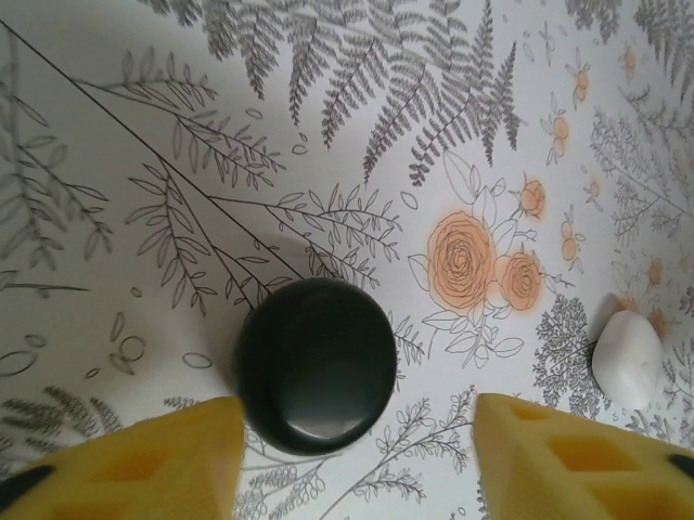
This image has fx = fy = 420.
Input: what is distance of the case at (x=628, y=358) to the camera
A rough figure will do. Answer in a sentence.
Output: The image puts the case at (x=628, y=358) at a depth of 21 centimeters.
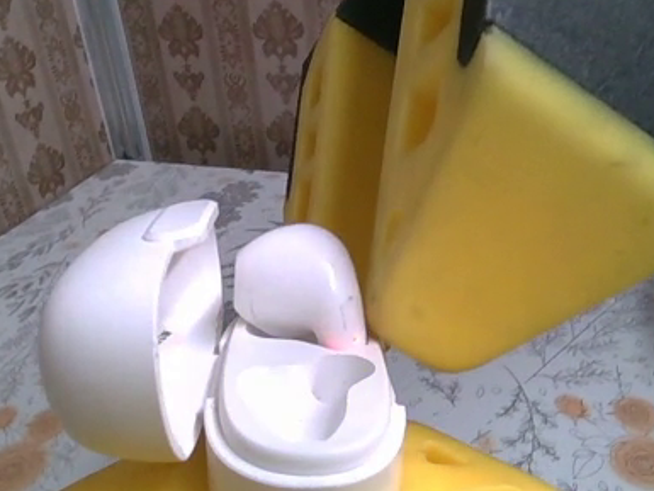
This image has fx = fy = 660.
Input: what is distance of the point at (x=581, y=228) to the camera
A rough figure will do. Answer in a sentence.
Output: The image puts the point at (x=581, y=228) at a depth of 7 centimeters.
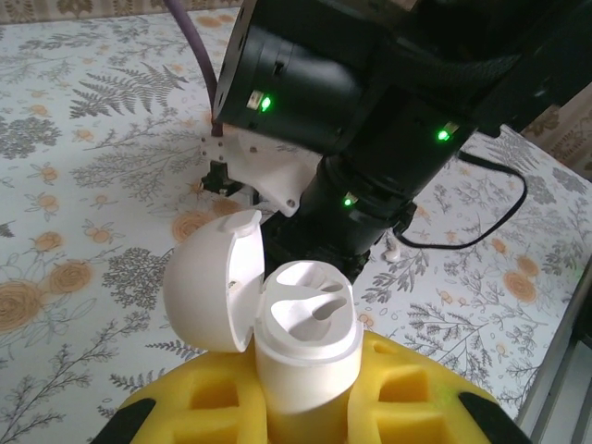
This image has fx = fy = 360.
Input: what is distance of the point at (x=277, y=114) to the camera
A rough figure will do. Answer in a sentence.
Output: The image puts the point at (x=277, y=114) at a depth of 15 centimeters.
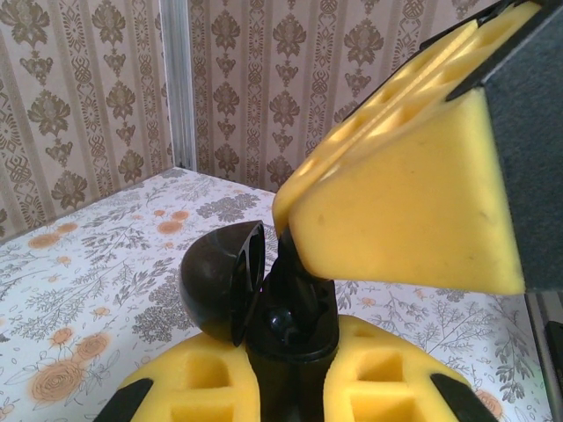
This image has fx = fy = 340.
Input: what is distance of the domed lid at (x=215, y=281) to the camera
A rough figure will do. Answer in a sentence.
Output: The image puts the domed lid at (x=215, y=281) at a depth of 7 centimeters.
